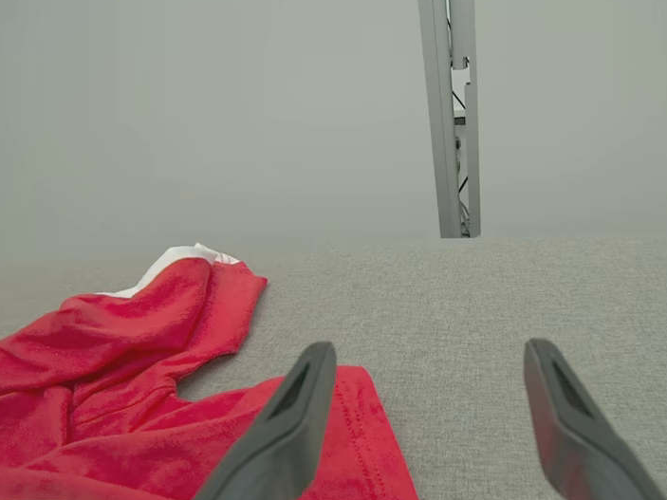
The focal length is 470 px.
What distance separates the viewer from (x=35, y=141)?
2.790 ft

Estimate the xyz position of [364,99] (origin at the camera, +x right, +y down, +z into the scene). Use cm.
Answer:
(4.6, -21.2, 67.4)

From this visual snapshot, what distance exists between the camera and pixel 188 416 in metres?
0.241

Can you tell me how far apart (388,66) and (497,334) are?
1.562ft

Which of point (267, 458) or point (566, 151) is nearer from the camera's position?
point (267, 458)

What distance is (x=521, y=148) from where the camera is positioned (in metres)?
0.636

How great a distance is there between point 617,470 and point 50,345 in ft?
0.956

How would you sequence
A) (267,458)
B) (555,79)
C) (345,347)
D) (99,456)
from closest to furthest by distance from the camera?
(267,458), (99,456), (345,347), (555,79)

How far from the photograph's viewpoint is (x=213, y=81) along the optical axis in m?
0.725

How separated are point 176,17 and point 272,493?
29.51 inches

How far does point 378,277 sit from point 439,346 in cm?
10.8

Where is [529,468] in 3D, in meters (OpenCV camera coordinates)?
(0.086, 0.097, 0.193)

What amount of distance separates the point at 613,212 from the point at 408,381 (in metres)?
0.536

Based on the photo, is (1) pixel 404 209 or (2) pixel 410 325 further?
(1) pixel 404 209

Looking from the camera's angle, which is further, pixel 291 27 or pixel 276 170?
pixel 276 170

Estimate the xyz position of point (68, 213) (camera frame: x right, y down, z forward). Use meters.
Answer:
(-0.447, -0.060, 0.896)

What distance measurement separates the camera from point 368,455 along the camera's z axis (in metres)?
0.200

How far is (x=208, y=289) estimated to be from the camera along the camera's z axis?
35.2 centimetres

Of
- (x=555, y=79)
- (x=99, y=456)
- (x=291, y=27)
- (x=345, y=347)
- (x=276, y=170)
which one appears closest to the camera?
(x=99, y=456)

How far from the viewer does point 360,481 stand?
0.192 m

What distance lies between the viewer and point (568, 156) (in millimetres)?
619

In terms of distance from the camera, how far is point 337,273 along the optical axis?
0.396 meters

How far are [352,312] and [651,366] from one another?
0.192 m
